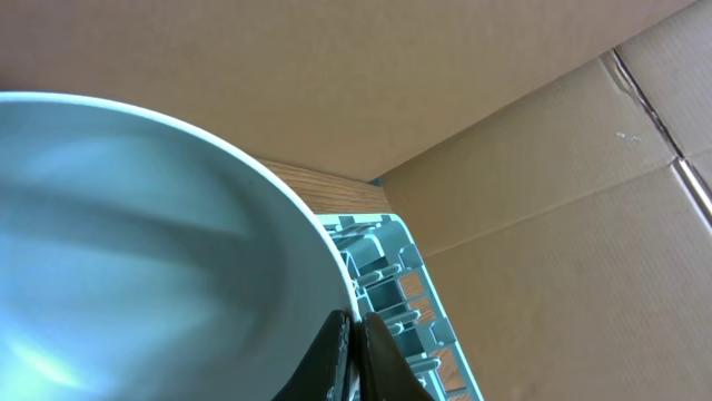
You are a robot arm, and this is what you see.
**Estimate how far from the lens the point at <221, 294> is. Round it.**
I'd estimate 14 centimetres.

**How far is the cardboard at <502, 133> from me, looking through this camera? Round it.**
Around 64 centimetres.

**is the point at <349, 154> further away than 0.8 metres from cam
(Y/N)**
N

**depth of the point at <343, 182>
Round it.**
Roughly 62 centimetres.

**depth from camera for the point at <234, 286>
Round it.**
I'd say 14 centimetres.

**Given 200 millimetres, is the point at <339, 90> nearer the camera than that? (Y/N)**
N

